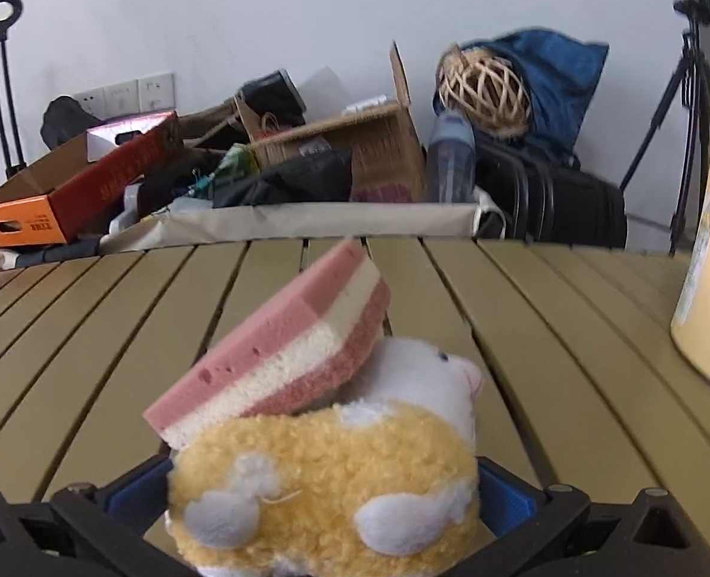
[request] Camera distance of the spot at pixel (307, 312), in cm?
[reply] 13.2 centimetres
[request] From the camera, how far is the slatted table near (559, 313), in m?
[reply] 0.315 metres
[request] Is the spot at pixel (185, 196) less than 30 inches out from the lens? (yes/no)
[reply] Yes
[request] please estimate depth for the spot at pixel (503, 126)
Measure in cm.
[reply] 79.8 centimetres
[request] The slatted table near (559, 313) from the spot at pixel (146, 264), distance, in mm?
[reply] 384 millimetres
